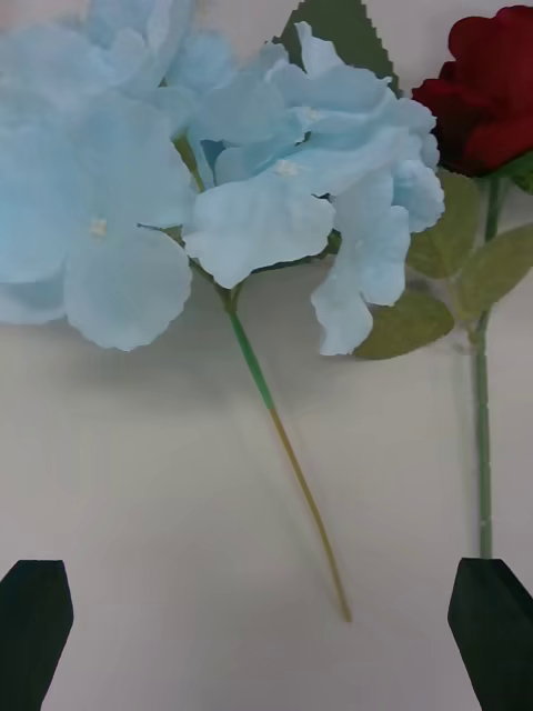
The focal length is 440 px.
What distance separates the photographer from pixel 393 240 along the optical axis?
148mm

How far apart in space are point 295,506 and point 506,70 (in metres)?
0.215

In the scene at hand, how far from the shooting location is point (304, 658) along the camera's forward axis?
23.5 cm

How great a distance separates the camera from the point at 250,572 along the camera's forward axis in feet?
0.728

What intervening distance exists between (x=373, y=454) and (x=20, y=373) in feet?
0.577

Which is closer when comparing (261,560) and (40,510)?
(40,510)

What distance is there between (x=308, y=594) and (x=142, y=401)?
137 millimetres

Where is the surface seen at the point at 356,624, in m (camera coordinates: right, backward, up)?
(0.052, -0.242, -0.151)

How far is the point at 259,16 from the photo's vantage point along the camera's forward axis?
0.196 m

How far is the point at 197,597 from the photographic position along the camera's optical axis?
0.708ft

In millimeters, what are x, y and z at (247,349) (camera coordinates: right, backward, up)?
(-8, -210, 3)

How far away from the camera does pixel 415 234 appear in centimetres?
19.9

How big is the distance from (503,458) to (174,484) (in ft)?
0.623

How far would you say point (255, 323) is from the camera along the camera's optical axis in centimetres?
21.0

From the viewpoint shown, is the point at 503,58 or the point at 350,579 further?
the point at 350,579

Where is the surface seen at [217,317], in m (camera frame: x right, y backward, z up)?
(-0.022, -0.205, 0.018)

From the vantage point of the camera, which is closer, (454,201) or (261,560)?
(454,201)

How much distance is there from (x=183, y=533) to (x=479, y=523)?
0.567 ft

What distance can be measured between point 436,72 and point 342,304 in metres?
0.155

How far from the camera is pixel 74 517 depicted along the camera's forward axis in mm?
197

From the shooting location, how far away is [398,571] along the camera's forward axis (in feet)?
0.803
